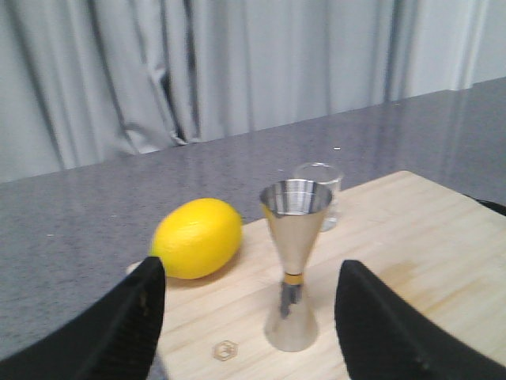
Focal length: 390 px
To tow the jigger located at (294, 203) farther from the lemon located at (198, 237), which way should the robot drag it, right or left?

Right.

If the gripper and the lemon located at (198, 237) were listed in the camera's left-to-right order, would the lemon located at (198, 237) come first?

Yes.

